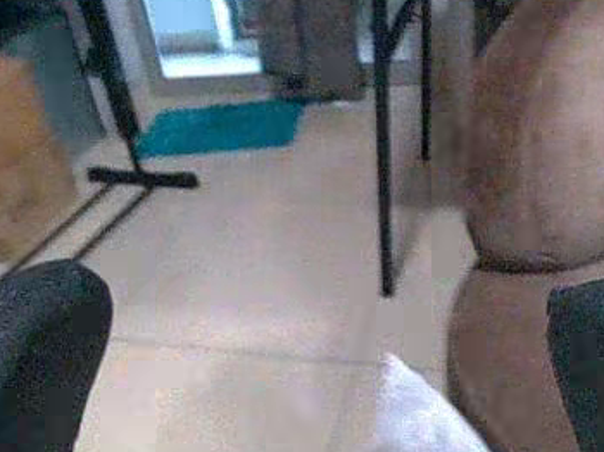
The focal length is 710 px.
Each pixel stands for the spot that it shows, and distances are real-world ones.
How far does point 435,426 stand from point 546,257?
10.43 inches

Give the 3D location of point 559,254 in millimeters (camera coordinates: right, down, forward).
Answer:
(298, 34, 822)

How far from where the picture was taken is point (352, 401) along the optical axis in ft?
3.984

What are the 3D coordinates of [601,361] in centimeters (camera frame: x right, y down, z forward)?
(3.8, 1.7, 9.0)

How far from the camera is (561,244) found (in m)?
0.816

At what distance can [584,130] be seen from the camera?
0.783 m

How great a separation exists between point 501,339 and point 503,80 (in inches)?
11.20

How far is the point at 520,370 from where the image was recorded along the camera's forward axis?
715mm

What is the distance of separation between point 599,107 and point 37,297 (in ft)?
2.640

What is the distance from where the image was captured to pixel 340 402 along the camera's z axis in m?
1.214

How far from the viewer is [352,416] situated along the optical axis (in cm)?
118.5

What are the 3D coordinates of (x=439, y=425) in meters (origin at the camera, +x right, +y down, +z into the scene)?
(0.133, 0.193, 0.678)

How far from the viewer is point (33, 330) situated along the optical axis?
2.95 inches

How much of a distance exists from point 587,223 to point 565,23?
22.5 cm

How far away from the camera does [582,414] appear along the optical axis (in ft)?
0.321

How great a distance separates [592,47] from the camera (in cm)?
78.6
